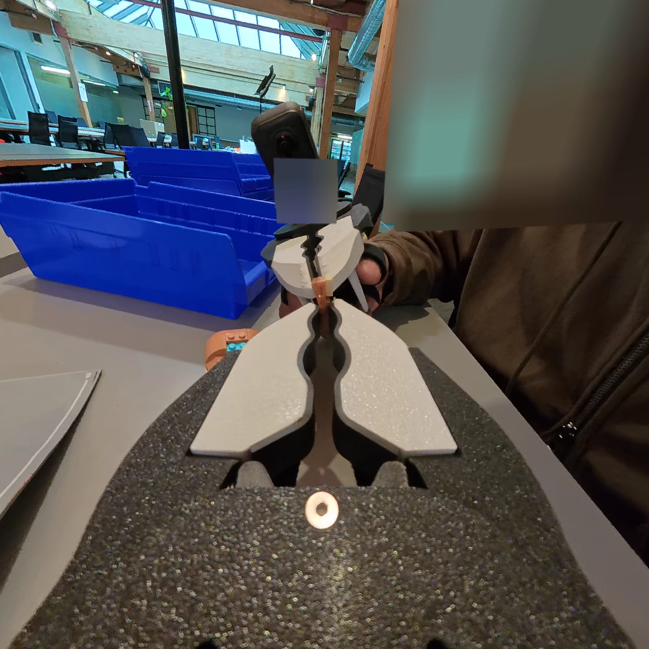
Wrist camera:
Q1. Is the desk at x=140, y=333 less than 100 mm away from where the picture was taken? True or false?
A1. false

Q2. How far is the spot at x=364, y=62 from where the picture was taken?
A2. I'd estimate 4719 mm.

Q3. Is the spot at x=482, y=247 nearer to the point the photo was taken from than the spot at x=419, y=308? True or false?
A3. true

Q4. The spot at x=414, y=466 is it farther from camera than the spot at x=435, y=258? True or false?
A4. false

